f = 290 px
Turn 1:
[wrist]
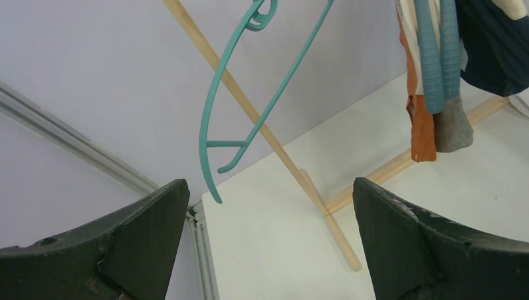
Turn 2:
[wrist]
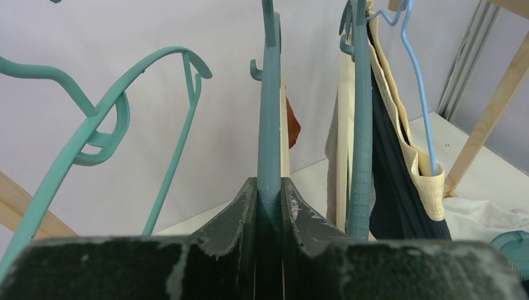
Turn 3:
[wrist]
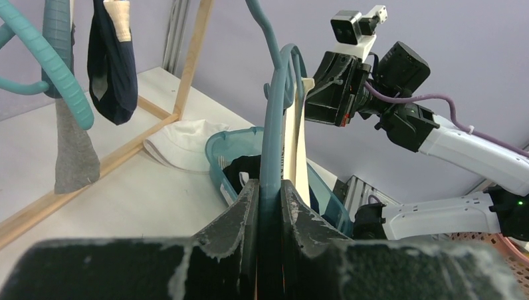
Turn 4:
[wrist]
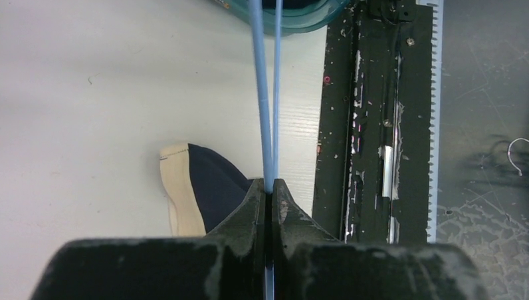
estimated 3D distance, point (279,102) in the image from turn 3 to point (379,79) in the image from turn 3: 34 cm
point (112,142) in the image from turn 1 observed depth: 66 cm
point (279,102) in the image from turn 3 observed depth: 16 cm
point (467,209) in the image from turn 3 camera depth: 50 cm
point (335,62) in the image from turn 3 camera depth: 41 cm
